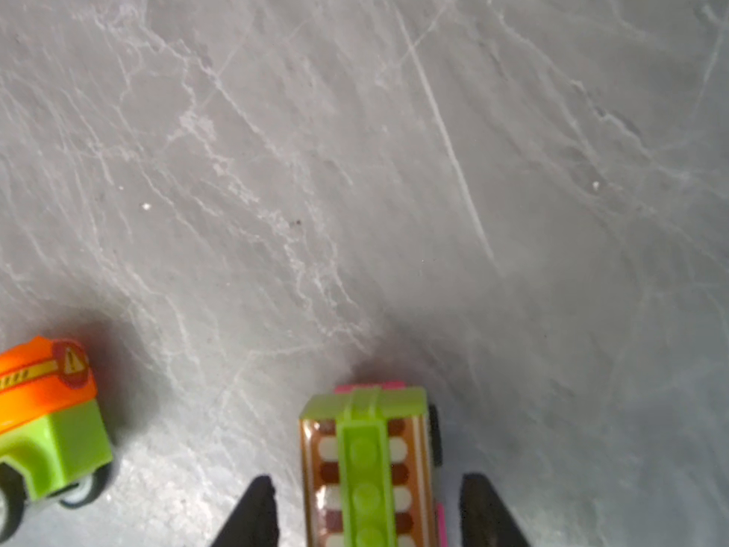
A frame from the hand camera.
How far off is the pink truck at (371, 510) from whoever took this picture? The depth is 9.4cm.
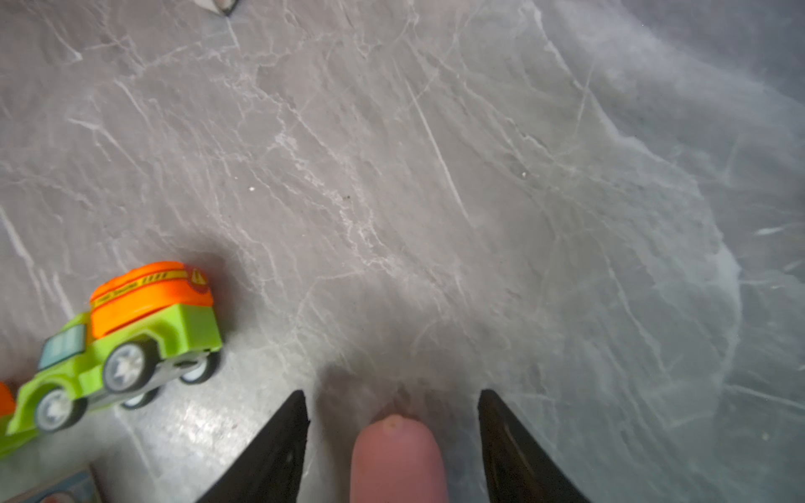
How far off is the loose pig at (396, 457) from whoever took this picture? The depth is 8.1cm.
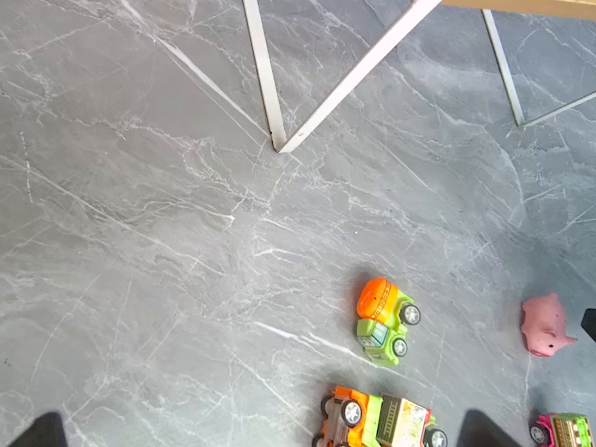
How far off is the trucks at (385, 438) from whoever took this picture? The depth is 26.2cm.
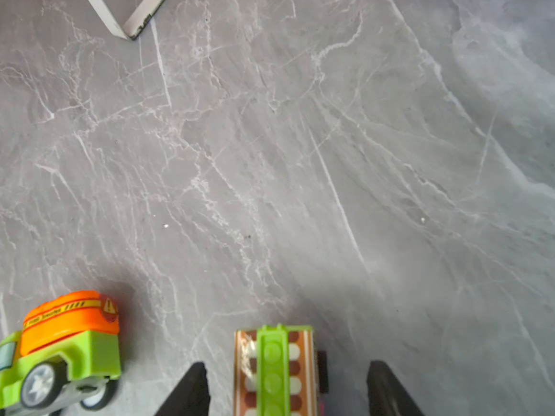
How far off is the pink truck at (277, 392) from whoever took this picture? The depth is 9.2cm.
